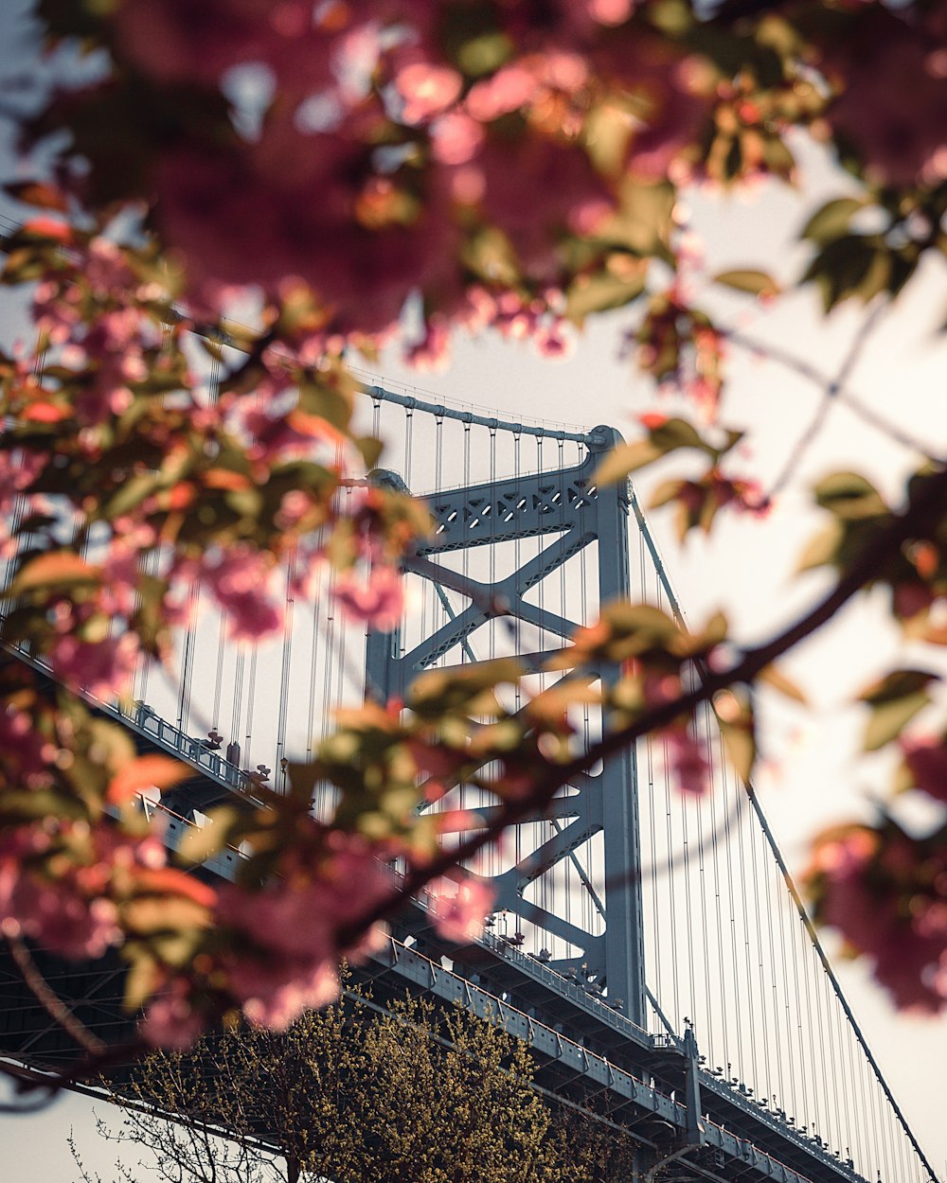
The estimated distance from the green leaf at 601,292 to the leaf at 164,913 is 44.3 cm.
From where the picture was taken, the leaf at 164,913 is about 116.4 cm away.
